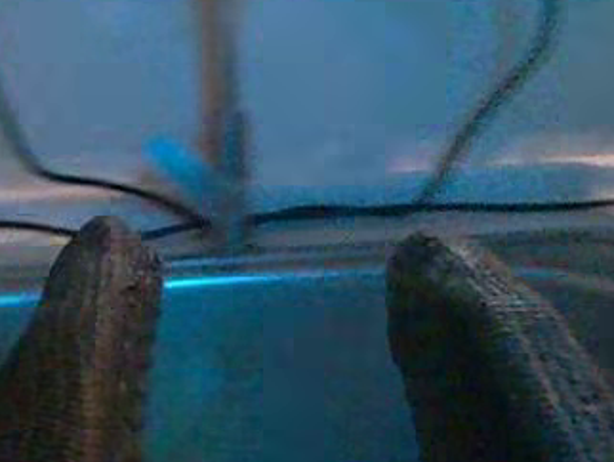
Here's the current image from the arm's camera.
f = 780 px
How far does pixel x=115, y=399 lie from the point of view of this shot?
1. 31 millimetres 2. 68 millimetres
2.
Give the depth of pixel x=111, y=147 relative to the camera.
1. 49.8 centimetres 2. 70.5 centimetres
1.
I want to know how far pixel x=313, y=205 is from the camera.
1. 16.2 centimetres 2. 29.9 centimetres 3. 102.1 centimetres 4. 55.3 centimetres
4.
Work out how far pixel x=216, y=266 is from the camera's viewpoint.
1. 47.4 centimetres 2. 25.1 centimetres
1.
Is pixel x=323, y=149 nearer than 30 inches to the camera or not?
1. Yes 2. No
1.
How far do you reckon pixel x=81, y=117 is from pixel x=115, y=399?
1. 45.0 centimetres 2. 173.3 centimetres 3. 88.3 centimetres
1.
